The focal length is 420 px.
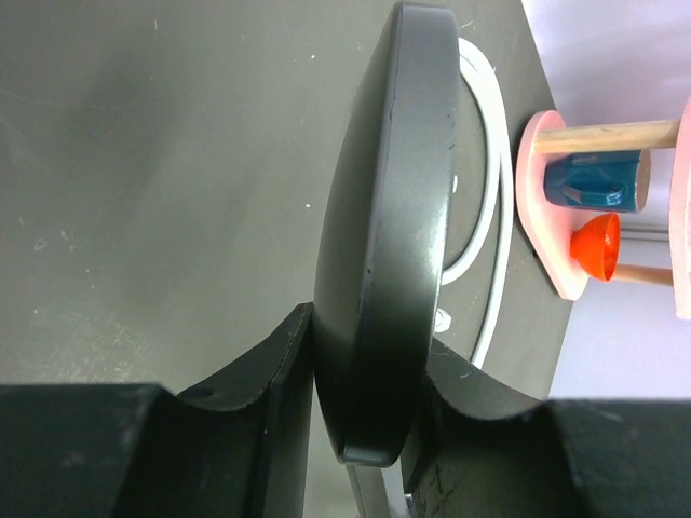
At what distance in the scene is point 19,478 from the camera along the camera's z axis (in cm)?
3.3

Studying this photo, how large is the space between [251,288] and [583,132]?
0.441 metres

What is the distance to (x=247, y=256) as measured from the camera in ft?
0.916

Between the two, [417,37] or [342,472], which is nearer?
[417,37]

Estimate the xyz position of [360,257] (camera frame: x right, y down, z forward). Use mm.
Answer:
(2, 0, 80)

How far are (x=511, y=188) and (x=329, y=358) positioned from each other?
496 millimetres

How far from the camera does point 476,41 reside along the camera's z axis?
464 millimetres

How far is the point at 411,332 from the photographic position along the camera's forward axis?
0.255 feet

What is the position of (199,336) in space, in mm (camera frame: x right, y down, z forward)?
(-94, 47, 260)

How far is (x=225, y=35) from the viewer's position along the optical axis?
9.87 inches

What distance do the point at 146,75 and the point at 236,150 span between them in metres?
0.064

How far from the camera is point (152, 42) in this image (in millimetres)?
222

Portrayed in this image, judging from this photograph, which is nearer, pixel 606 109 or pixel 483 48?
pixel 483 48

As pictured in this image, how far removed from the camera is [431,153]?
77 millimetres

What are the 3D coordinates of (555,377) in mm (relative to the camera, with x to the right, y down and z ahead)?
(413, 237, 846)

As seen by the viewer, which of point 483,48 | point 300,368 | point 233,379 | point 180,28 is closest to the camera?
point 233,379

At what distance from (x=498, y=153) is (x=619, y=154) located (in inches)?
5.98

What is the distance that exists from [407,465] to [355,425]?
2.0 centimetres

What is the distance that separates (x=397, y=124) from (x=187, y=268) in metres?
0.204

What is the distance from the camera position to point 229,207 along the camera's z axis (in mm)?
266

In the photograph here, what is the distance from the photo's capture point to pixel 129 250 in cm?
22.5

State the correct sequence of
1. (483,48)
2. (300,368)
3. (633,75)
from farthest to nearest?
(633,75) > (483,48) > (300,368)

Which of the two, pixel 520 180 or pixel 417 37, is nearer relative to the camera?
pixel 417 37
